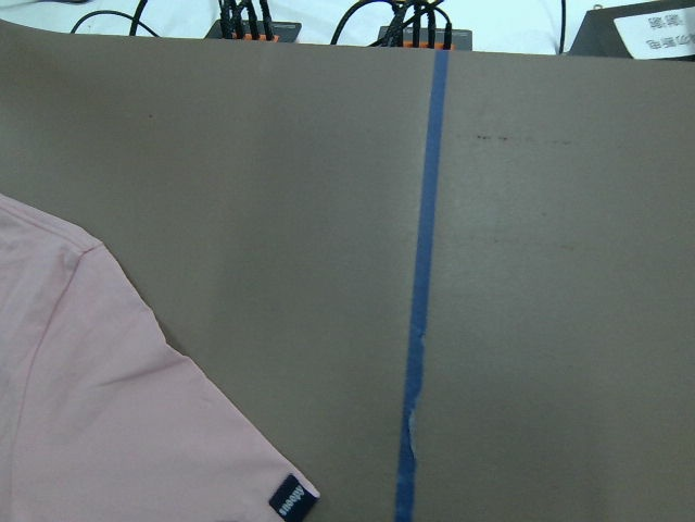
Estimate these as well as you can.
1. depth of pixel (577, 257)
Measure in millimetres.
323
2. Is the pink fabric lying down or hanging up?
Lying down on the surface.
3. Is the dark label at pixel (291, 504) in excess of 110 mm from the lens?
yes
4. please estimate depth for pixel (496, 421)
Measure in millimetres.
289
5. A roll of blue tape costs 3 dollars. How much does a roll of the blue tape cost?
A roll of the blue tape costs 3 dollars.
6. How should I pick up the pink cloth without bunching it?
Pinch an edge and lift gently.
7. Depth of pixel (317, 110) from the viewer, in millimetres?
379
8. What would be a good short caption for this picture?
Pink fabric beside a blue tape line
